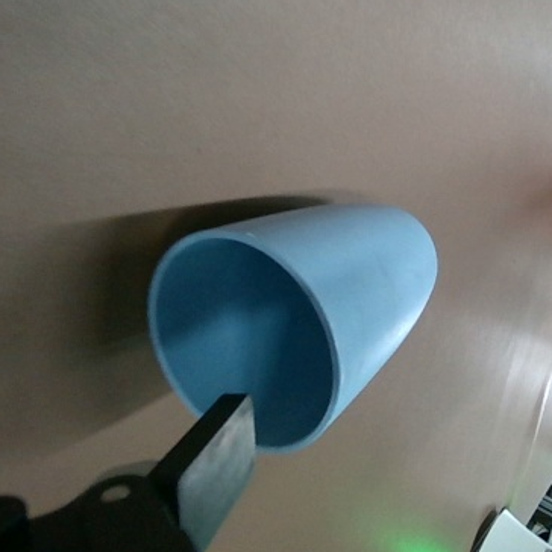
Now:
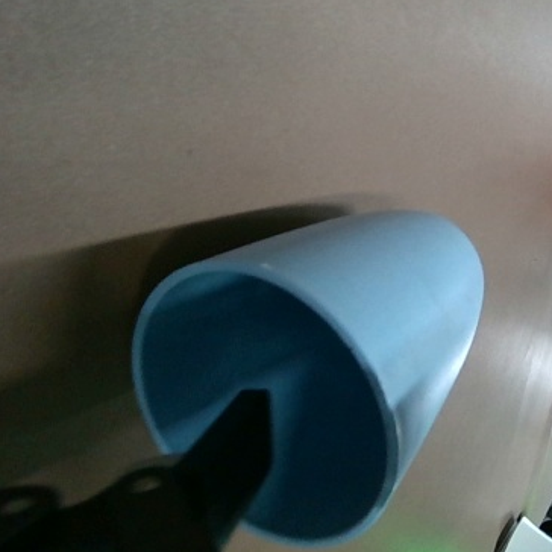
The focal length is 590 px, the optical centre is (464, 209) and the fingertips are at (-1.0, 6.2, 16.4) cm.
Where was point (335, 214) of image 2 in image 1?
[314, 204]
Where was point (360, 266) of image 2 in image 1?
[325, 242]
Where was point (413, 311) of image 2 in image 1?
[365, 281]
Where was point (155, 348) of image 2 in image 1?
[167, 298]
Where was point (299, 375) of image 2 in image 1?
[277, 324]
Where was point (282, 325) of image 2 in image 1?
[266, 284]
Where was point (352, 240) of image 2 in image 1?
[323, 222]
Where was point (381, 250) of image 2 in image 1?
[345, 233]
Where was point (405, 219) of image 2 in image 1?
[369, 209]
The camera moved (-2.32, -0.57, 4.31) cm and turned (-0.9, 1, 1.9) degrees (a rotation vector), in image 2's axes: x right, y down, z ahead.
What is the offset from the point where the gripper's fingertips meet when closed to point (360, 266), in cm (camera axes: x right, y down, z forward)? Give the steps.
Same point in image 1: (325, 242)
Lens distortion: small
Without the rotation = (325, 242) rotated by (0.9, -1, -1.9) degrees = (315, 238)
Disparity in x = 315 − 360 = -45 px
Pixels from centre = 315 − 464 = -149 px
Depth = (focal length × move right − pixels from centre × move ahead) ÷ disparity = (590 × (-2.32) − (-149) × 4.31) ÷ (-45) = (-1368.8 − (-642.19)) ÷ (-45) = -726.61 ÷ (-45) = 16.1 cm
Right of the camera = (x − centre x) × depth ÷ focal length = (360 − 464) × 16.1 ÷ 590 = -2.8 cm
Down from the camera = (y − centre y) × depth ÷ focal length = (266 − 209) × 16.1 ÷ 590 = 1.6 cm
Offset = (right, down, depth) − fingertips = (-2.8, 1.6, 16.1) − (-1.0, 6.2, 16.4) = (-1.8, -4.6, -0.3) cm
Between the fingers? no
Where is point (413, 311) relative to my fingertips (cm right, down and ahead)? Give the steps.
Same point in image 1: (365, 281)
Lens distortion: small
Without the rotation = (365, 281) rotated by (0.9, -1, -1.9) degrees = (357, 275)
Disparity in x = 357 − 413 = -56 px
Pixels from centre = 357 − 464 = -107 px
Depth = (focal length × move right − pixels from centre × move ahead) ÷ disparity = (590 × (-2.32) − (-107) × 4.31) ÷ (-56) = (-1368.8 − (-461.17)) ÷ (-56) = -907.63 ÷ (-56) = 16.2 cm
Right of the camera = (x − centre x) × depth ÷ focal length = (413 − 464) × 16.2 ÷ 590 = -1.4 cm
Down from the camera = (y − centre y) × depth ÷ focal length = (311 − 209) × 16.2 ÷ 590 = 2.8 cm
Offset = (right, down, depth) − fingertips = (-1.4, 2.8, 16.2) − (-1.0, 6.2, 16.4) = (-0.4, -3.4, -0.2) cm
Between the fingers? no
